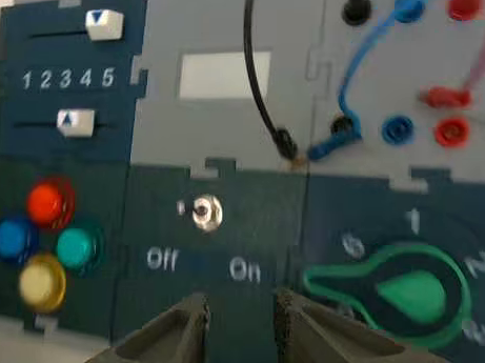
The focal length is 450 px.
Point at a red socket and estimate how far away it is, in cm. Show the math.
Pixel: (450, 134)
Endpoints: (435, 132), (469, 132)
Span in the image = 469 − 435 = 34 px
Real span ≈ 1.4 cm
Distance from the camera = focal length × real span / span in the image = 450 × 1.4 / 34 = 18.5 cm
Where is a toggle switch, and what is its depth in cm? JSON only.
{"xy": [206, 212], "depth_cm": 23.0}
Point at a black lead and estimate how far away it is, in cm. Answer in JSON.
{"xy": [250, 65], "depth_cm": 22.1}
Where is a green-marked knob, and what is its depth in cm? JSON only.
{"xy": [413, 295], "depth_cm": 17.8}
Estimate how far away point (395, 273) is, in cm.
18.2
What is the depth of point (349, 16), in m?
0.209
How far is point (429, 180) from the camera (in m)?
0.198
